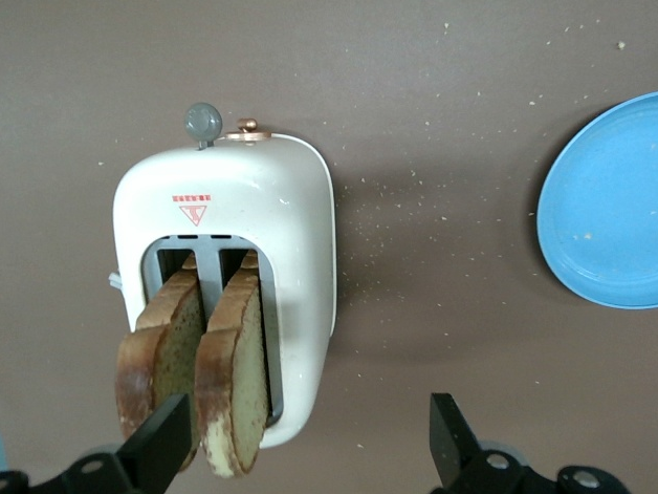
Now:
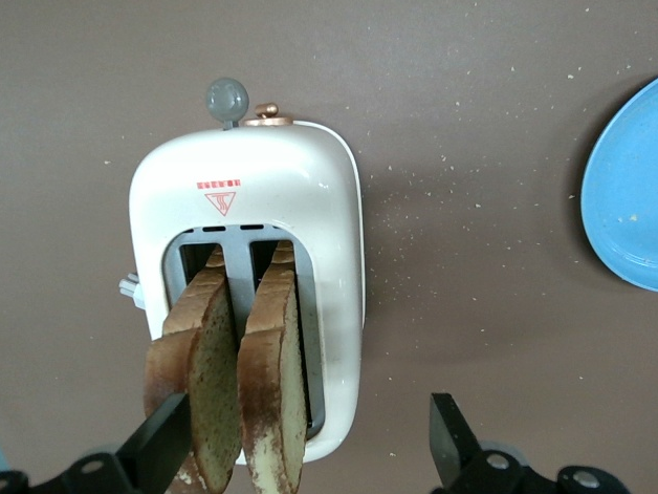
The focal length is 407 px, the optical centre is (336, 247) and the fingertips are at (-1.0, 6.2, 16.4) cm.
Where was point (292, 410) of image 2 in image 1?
[249, 400]
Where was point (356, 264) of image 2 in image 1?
[321, 271]
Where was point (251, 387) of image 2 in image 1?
[206, 378]
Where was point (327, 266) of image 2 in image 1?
[286, 274]
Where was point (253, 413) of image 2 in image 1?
[207, 400]
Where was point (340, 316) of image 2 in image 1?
[297, 318]
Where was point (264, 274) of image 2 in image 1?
[231, 278]
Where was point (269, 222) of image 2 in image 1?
[236, 233]
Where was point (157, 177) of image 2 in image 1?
[138, 189]
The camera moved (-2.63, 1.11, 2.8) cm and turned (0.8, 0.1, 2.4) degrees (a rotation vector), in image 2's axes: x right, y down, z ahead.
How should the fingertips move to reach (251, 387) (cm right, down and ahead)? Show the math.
In image 1: (206, 378)
Lens distortion: small
Without the rotation = (206, 378) rotated by (-0.8, -0.1, -2.4) degrees = (210, 390)
Parallax in x = 210 - 251 = -41 px
Pixels from centre = 210 - 336 = -126 px
Depth = (focal length × move right - pixels from centre × move ahead) / parallax = (407 × (-2.63) - (-126) × 2.8) / (-41) = (-1070.41 - (-352.8)) / (-41) = -717.61 / (-41) = 17.5 cm
Right of the camera = (x - centre x) × depth / focal length = (251 - 336) × 17.5 / 407 = -3.7 cm
Down from the camera = (y - centre y) × depth / focal length = (387 - 247) × 17.5 / 407 = 6.0 cm
Offset = (right, down, depth) - fingertips = (-3.7, 6.0, 17.5) - (-1.0, 6.2, 16.4) = (-2.7, -0.2, 1.1) cm
Between the fingers? maybe
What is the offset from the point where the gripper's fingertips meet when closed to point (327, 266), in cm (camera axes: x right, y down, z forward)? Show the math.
In image 1: (286, 274)
Lens distortion: small
Without the rotation = (286, 274) rotated by (-0.8, -0.1, -2.4) degrees = (287, 282)
Parallax in x = 287 - 327 = -40 px
Pixels from centre = 287 - 336 = -49 px
Depth = (focal length × move right - pixels from centre × move ahead) / parallax = (407 × (-2.63) - (-49) × 2.8) / (-40) = (-1070.41 - (-137.2)) / (-40) = -933.21 / (-40) = 23.3 cm
Right of the camera = (x - centre x) × depth / focal length = (327 - 336) × 23.3 / 407 = -0.5 cm
Down from the camera = (y - centre y) × depth / focal length = (266 - 247) × 23.3 / 407 = 1.1 cm
Offset = (right, down, depth) - fingertips = (-0.5, 1.1, 23.3) - (-1.0, 6.2, 16.4) = (0.5, -5.1, 6.9) cm
Between the fingers? no
